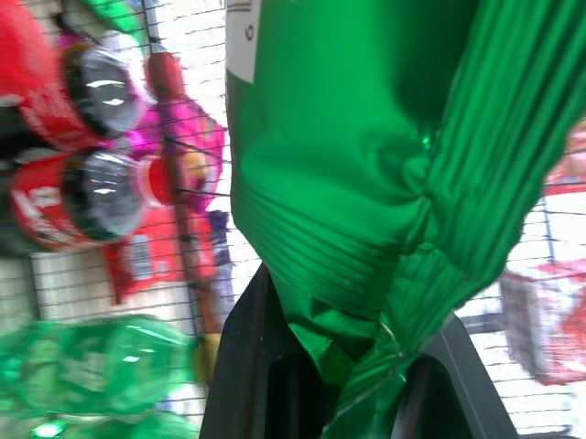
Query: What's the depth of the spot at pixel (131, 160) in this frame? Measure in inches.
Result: Approximately 8.9 inches.
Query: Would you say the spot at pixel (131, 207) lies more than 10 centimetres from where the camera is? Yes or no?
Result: Yes.
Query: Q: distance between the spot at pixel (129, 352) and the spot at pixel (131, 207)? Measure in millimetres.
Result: Approximately 85 millimetres.
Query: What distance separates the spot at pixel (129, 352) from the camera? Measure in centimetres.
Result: Approximately 20.5 centimetres.
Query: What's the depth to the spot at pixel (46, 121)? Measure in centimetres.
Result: Approximately 21.7 centimetres.
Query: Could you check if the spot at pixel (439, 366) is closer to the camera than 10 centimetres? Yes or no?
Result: Yes.
